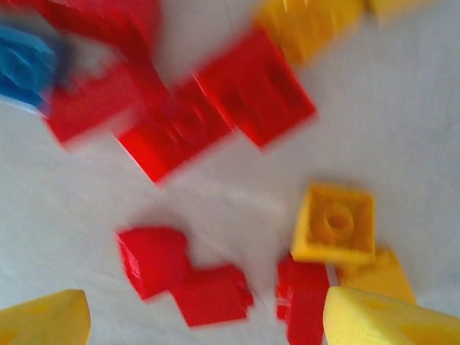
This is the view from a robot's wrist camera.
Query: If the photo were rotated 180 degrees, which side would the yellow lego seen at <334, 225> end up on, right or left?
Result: Left
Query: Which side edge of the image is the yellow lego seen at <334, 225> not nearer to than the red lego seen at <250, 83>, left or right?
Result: Left
